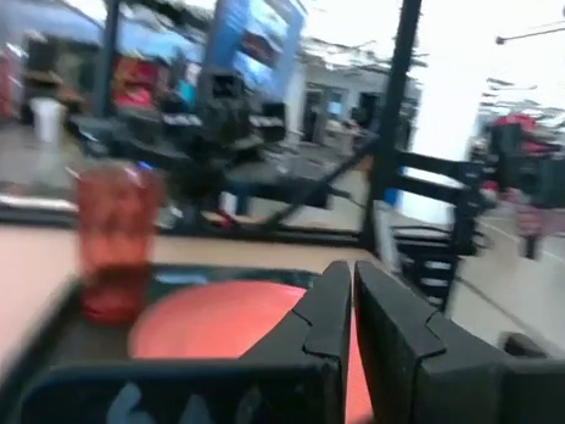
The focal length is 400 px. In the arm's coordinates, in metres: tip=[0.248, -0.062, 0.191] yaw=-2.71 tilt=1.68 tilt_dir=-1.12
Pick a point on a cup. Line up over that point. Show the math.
Cup: pixel (112, 234)
Spot straight below the gripper: below the picture
Gap right in the picture ≈ -0.199 m
Gap up in the picture ≈ 0.278 m
Picture right, in the arm's axes = (cos(yaw), sin(yaw)) = (cos(-2.71), sin(-2.71)) = (-0.908, -0.418)
Picture up, in the arm's axes = (-sin(yaw), cos(yaw)) = (0.418, -0.908)
Move = gap right * picture right + gap up * picture up = -0.199 * (-0.908, -0.418) + 0.278 * (0.418, -0.908) = (0.297, -0.169) m
Target = tip + move = (0.248, -0.062) + (0.297, -0.169) = (0.545, -0.231) m
Distance to move = sqrt(0.297^2 + (-0.169)^2) = 0.342 m
Lined up before moving (within 0.02 m)? 0.342 >= 0.02, so no
